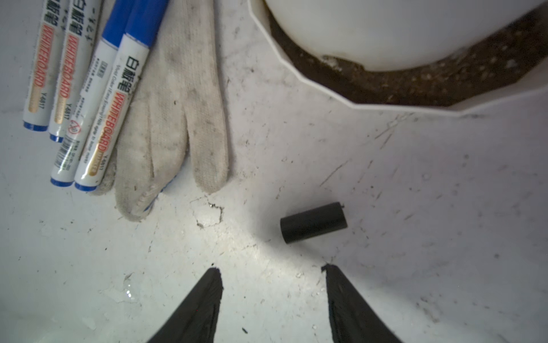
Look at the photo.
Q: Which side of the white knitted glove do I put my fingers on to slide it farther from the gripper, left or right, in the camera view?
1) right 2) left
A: 1
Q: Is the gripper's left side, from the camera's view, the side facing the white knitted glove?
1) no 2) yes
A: 2
